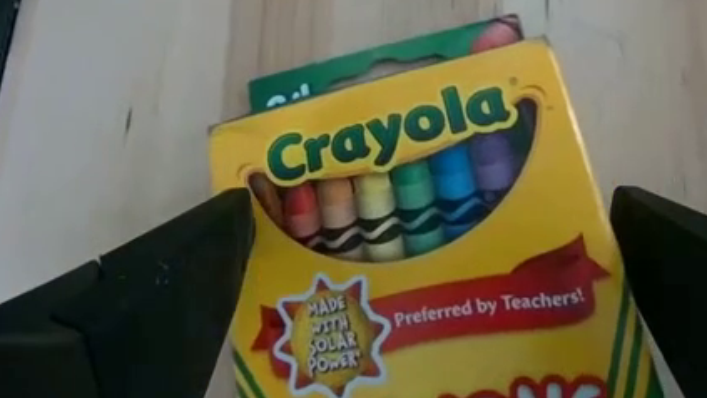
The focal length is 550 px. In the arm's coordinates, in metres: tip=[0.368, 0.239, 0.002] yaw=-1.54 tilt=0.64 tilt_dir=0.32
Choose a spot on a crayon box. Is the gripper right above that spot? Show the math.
Crayon box: pixel (422, 266)
Going straight down, the gripper lands at: (446, 220)
Offset right in the image: about -0.003 m
Offset up in the image: about -0.010 m
Image right, in the arm's axes = (cos(yaw), sin(yaw)) = (cos(-1.54), sin(-1.54)) = (0.031, -1.000)
Image up, in the arm's axes = (-sin(yaw), cos(yaw)) = (1.000, 0.031)
Move = offset right * image right + offset up * image up = -0.003 * (0.031, -1.000) + (-0.010) * (1.000, 0.031) = (-0.010, 0.003) m
Goal = tip + move = (0.368, 0.239) + (-0.010, 0.003) = (0.358, 0.242) m
Distance to move = sqrt((-0.010)^2 + 0.003^2) = 0.010 m
Lined up (within 0.02 m)? 0.010 < 0.02, so yes
